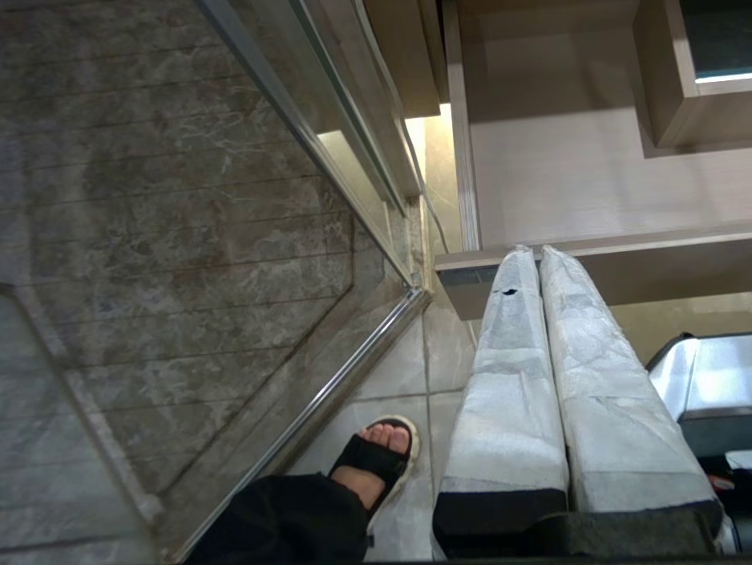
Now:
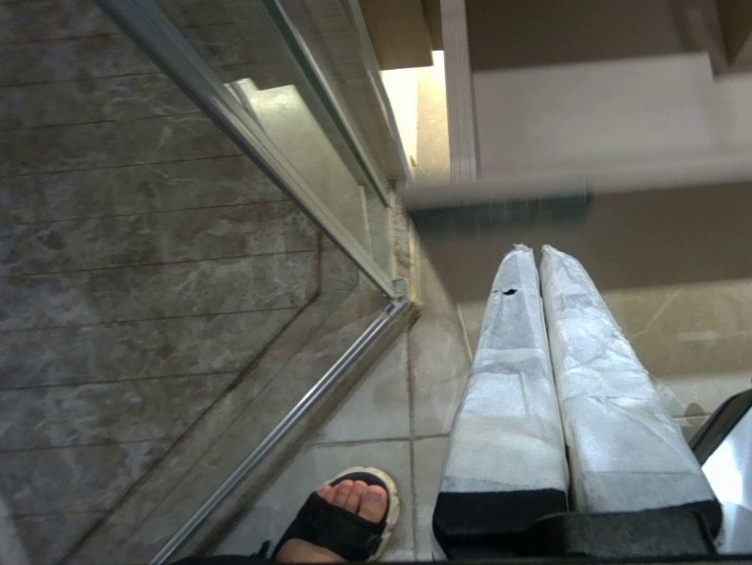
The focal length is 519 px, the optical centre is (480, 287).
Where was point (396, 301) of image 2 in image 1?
[414, 289]
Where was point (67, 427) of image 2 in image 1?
[164, 391]
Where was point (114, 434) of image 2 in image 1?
[200, 395]
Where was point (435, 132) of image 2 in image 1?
[440, 158]
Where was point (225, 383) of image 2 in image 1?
[283, 355]
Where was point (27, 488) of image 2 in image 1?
[137, 436]
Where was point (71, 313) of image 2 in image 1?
[160, 304]
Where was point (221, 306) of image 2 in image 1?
[277, 297]
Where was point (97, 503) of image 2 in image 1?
[191, 446]
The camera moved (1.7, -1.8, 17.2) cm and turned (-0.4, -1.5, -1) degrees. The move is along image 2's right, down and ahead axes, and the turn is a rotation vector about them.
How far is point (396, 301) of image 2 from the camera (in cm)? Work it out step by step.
Match in image 1: (414, 289)
Lens distortion: small
Without the rotation = (414, 289) rotated by (0.4, 1.5, 1) degrees = (428, 284)
Shift in x = 428 - 396 = 32 px
Pixels from centre = 428 - 480 = -52 px
Depth = (focal length * move right - pixels from centre * move ahead) / shift = (519 * 1.7 - (-52) * 17.2) / 32 = (882.3 - (-894.4)) / 32 = 1776.7 / 32 = 55.5 cm
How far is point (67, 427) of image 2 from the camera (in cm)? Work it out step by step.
Match in image 1: (164, 391)
Lens distortion: small
Without the rotation = (164, 391) rotated by (0.4, 1.5, 1) degrees = (181, 380)
Shift in x = 181 - 67 = 114 px
Pixels from centre = 181 - 480 = -299 px
Depth = (focal length * move right - pixels from centre * move ahead) / shift = (519 * 1.7 - (-299) * 17.2) / 114 = (882.3 - (-5142.8)) / 114 = 6025.1 / 114 = 52.9 cm
